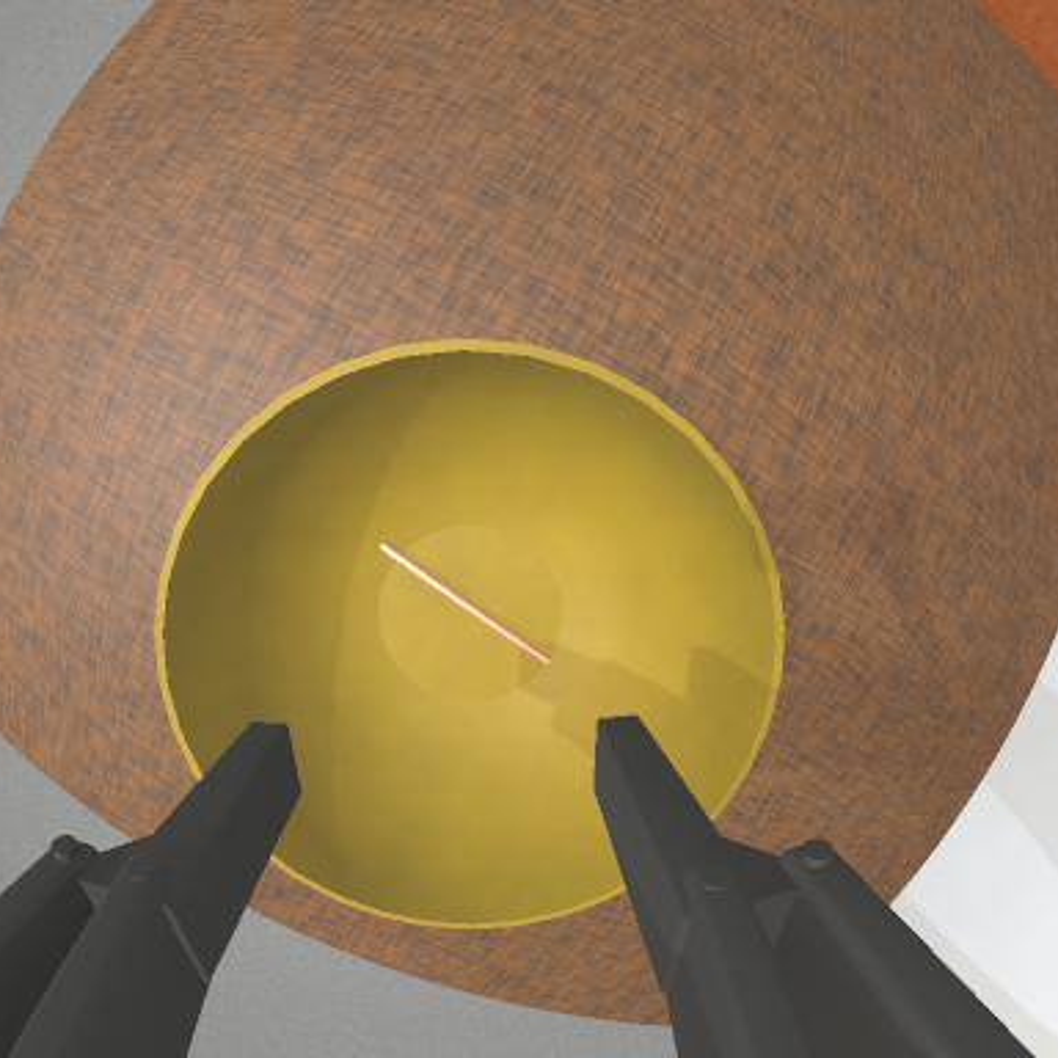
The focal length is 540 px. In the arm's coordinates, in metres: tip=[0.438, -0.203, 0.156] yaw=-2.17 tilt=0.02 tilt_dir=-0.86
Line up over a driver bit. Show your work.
Driver bit: at (464, 604)
Going straight down, the gripper lands at: (458, 616)
Offset right in the picture ≈ 0.003 m
Offset up in the picture ≈ 0.007 m
Picture right, in the arm's axes = (cos(yaw), sin(yaw)) = (cos(-2.17), sin(-2.17)) = (-0.564, -0.826)
Picture up, in the arm's axes = (-sin(yaw), cos(yaw)) = (0.826, -0.564)
Move = offset right × picture right + offset up × picture up = 0.003 × (-0.564, -0.826) + 0.007 × (0.826, -0.564) = (0.004, -0.006) m
Target = tip + move = (0.438, -0.203) + (0.004, -0.006) = (0.442, -0.209) m
Distance to move = √(0.004² + (-0.006)²) = 0.007 m
Lined up before the move (within 0.02 m)? 0.007 < 0.02, so yes
